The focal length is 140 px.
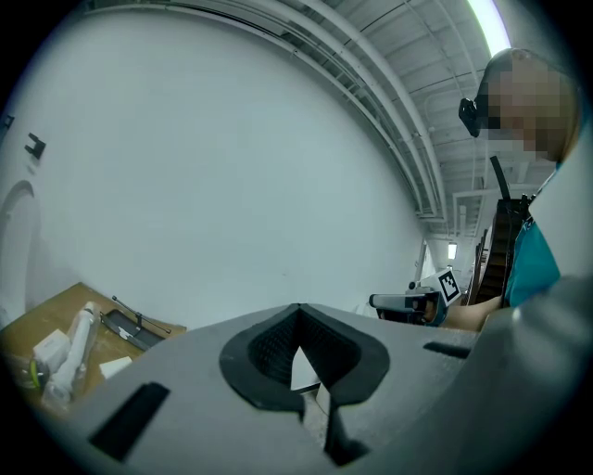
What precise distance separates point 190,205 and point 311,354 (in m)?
0.659

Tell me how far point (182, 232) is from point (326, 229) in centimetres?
77.9

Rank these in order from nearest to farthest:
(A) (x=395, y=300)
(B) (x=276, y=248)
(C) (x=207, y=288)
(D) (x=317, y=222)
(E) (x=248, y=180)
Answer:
(A) (x=395, y=300), (C) (x=207, y=288), (E) (x=248, y=180), (B) (x=276, y=248), (D) (x=317, y=222)

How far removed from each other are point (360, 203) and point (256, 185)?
841mm

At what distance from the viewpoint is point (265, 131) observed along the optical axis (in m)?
0.649

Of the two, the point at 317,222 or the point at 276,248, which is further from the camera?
the point at 317,222

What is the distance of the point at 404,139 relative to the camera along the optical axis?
102.4cm

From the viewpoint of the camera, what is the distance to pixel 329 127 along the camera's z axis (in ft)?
2.904

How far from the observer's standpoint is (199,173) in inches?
20.04

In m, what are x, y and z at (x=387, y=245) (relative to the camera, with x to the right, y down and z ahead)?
(0.983, 0.110, 1.367)

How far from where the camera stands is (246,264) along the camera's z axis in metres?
0.638

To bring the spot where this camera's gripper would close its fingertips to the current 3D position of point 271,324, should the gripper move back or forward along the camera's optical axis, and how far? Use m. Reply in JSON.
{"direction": "back", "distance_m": 0.040}

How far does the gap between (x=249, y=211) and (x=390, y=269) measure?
163.1 cm

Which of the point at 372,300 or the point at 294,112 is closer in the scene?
the point at 372,300

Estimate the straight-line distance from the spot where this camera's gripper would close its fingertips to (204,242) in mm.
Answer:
593

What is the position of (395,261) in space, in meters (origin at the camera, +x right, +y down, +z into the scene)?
(1.202, 0.319, 1.502)

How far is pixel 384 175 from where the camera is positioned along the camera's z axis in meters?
1.310

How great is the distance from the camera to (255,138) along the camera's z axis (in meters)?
0.624

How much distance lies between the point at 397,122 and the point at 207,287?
187.1cm

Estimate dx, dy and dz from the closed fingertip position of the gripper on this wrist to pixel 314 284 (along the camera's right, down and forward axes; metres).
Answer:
(0.100, 0.257, 0.740)

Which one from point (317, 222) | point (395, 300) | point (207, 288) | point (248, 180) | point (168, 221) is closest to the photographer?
point (395, 300)

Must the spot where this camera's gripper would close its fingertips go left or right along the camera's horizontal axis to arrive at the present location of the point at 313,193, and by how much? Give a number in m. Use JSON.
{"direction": "right", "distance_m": 0.091}

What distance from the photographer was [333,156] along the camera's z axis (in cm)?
90.7

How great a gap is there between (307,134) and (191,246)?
0.906 metres

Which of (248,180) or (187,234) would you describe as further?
(248,180)

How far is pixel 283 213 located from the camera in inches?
28.60

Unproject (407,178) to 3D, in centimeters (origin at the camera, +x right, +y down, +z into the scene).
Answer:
(158.3, -81.9, 163.1)
